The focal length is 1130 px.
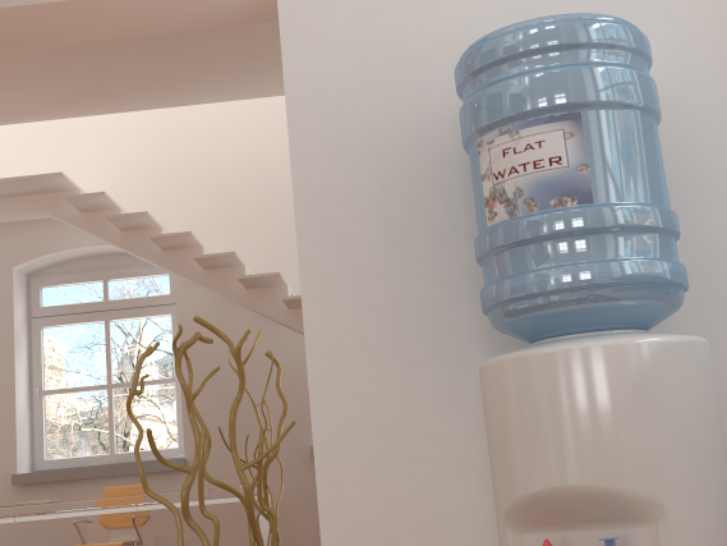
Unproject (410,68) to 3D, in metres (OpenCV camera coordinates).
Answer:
(0.10, -0.45, 2.47)

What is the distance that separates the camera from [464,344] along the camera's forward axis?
2355mm

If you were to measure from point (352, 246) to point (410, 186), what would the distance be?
0.59ft

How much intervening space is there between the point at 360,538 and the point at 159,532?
21.9 ft

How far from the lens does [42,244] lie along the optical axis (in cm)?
906

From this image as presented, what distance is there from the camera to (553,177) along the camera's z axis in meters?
1.97

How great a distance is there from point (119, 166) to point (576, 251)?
300 inches

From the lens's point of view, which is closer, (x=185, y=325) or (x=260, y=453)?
(x=260, y=453)

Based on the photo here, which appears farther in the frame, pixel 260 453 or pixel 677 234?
pixel 260 453

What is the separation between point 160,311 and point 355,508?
715 cm

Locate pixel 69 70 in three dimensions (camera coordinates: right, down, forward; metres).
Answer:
(-1.86, -1.28, 7.08)

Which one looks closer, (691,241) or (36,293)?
(691,241)

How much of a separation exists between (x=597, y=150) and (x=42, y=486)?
7.56 m

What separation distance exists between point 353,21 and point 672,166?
2.50 feet

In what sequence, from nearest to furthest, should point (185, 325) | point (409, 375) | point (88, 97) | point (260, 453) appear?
1. point (409, 375)
2. point (260, 453)
3. point (88, 97)
4. point (185, 325)

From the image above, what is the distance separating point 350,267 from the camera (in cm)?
239

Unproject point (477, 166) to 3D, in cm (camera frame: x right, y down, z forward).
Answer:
(21, -20, 211)

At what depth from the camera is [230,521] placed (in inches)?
339

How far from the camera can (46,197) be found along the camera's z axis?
27.7 ft

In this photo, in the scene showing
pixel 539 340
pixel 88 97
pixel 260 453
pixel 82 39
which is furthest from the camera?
pixel 88 97

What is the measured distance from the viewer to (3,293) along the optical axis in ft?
29.6

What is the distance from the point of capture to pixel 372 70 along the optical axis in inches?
97.3

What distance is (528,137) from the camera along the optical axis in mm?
2002
